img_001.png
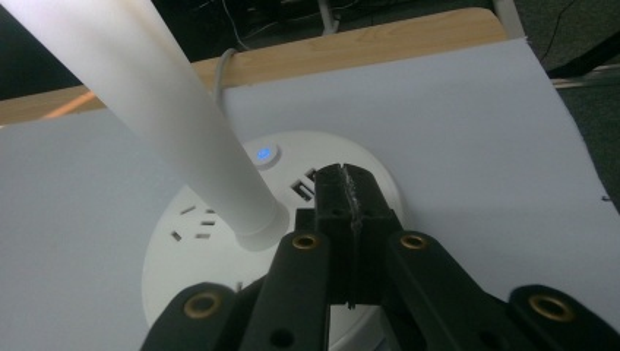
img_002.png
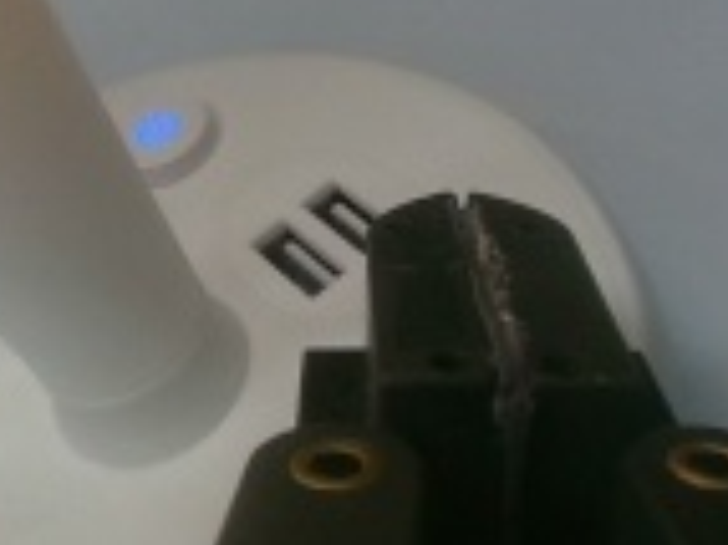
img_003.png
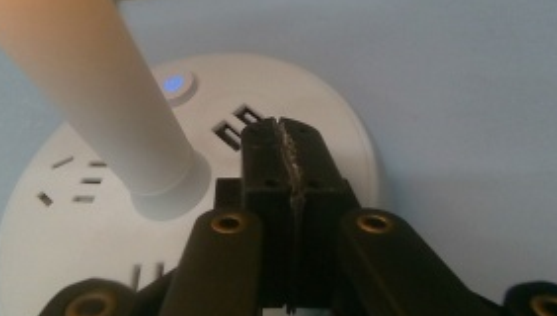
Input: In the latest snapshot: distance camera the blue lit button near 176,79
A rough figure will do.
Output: 0.15 m
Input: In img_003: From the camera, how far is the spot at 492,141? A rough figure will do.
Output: 0.15 m
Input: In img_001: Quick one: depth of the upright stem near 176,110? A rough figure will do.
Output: 0.08 m
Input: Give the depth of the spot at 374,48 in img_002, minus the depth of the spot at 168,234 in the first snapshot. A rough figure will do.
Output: 0.06 m
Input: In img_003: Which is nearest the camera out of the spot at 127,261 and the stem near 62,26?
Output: the stem near 62,26
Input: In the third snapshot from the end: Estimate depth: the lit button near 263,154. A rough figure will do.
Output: 0.16 m
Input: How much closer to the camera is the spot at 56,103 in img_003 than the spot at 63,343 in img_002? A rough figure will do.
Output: 0.03 m
